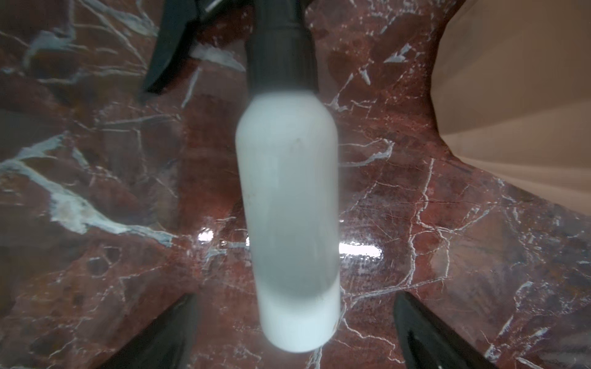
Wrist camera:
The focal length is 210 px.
What side-to-side motion aligns the claw with the white plastic spray bottle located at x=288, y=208? I need it in cm. Count left as positive. Answer: 0.3
Estimate the vertical offset, in the tool frame, from the end-effector axis to the white plastic spray bottle. I need it in cm. Use signs: + is down. Answer: -4.1
